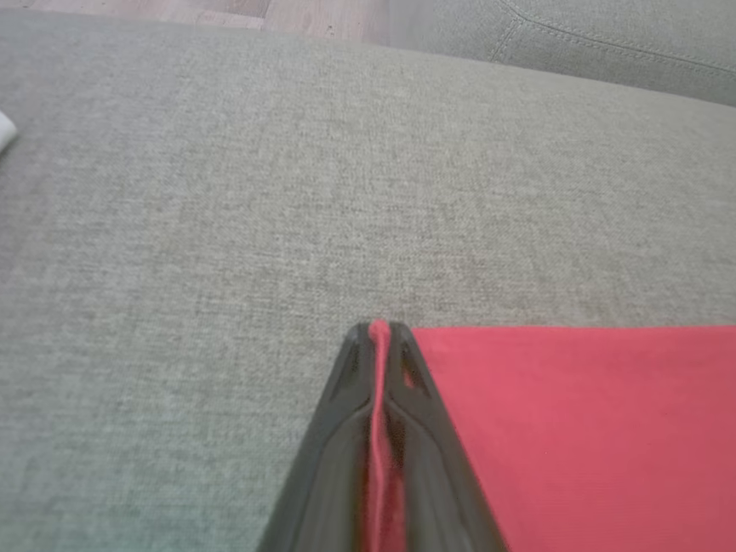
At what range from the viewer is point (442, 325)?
0.340 ft

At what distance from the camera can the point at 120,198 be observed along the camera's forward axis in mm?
117

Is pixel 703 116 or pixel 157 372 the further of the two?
pixel 703 116

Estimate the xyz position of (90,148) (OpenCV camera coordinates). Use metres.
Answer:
(-0.083, -0.038, 0.127)

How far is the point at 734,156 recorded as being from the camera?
17.8 centimetres

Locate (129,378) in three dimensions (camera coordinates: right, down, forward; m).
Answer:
(-0.050, 0.022, 0.087)

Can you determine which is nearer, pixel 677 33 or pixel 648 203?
pixel 648 203

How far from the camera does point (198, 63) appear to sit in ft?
0.541

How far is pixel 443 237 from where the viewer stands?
122 millimetres

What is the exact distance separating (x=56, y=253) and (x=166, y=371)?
0.147ft

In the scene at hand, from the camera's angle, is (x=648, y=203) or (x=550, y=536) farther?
(x=648, y=203)

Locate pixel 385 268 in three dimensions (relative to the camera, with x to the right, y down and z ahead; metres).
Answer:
(0.005, -0.002, 0.112)

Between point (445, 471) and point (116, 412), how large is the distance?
6.6 centimetres

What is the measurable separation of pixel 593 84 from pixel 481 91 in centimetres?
6.8

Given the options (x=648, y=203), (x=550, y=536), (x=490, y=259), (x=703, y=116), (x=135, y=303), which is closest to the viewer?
(x=550, y=536)

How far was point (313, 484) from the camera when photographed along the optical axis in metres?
0.061

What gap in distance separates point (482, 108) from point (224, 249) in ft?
0.397

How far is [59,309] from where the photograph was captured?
0.310ft

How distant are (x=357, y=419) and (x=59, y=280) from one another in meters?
0.080

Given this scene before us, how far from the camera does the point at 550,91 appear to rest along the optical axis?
0.629 ft

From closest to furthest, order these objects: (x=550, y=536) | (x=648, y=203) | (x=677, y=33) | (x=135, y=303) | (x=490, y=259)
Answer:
(x=550, y=536)
(x=135, y=303)
(x=490, y=259)
(x=648, y=203)
(x=677, y=33)

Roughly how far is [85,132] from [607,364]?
165 mm

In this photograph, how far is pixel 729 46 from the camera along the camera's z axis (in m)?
0.353
